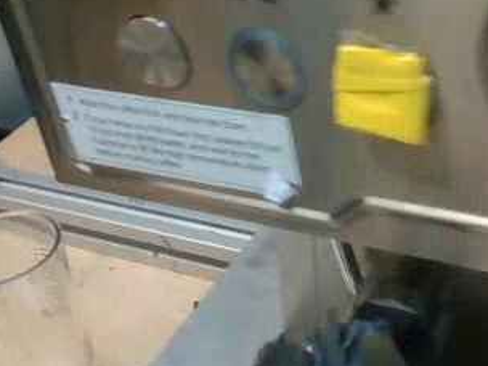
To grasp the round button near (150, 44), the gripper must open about 1.9 centimetres.
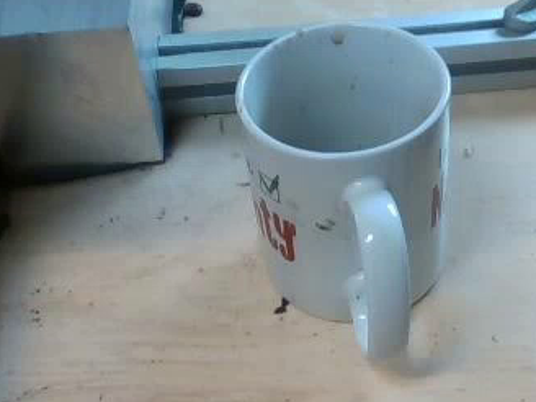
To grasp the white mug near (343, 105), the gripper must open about 7.7 centimetres.
